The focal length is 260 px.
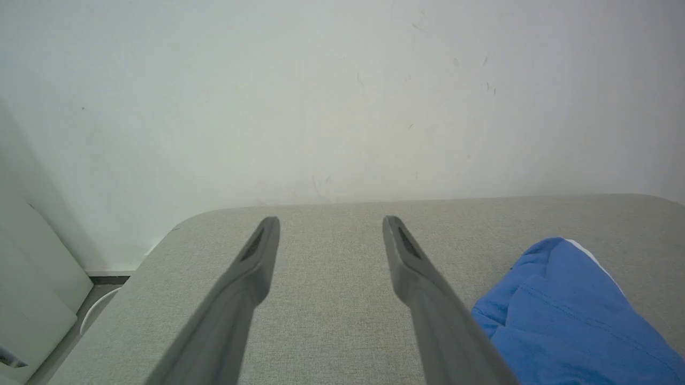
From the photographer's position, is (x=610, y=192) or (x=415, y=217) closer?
(x=415, y=217)

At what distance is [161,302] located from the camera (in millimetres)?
352

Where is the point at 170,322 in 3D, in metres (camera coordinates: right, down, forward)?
(-0.209, 0.167, 0.321)

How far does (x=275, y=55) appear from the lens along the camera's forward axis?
0.534 m

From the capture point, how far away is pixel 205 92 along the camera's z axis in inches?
22.51

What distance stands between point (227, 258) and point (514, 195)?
0.710m

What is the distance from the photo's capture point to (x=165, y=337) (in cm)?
30.4

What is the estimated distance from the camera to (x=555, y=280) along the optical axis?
0.883ft

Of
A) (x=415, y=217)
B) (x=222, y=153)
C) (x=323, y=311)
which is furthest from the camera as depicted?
(x=222, y=153)

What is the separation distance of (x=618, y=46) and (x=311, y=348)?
81.0 centimetres

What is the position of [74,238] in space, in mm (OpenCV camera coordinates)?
(-835, 159, 797)

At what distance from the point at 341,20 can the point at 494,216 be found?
1.525 ft

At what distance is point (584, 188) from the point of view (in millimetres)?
687

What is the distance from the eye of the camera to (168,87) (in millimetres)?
565

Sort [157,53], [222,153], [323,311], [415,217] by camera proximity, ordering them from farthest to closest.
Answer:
[222,153], [157,53], [415,217], [323,311]

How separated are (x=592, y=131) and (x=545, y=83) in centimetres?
19.4

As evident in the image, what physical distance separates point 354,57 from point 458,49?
212mm

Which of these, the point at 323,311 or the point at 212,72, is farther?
the point at 212,72

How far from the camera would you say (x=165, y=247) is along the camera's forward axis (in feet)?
1.565

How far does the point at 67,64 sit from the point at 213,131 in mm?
331

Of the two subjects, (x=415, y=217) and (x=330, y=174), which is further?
(x=330, y=174)

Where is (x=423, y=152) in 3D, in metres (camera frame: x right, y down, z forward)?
(0.204, -0.086, 0.640)

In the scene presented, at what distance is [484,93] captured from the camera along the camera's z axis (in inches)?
22.31
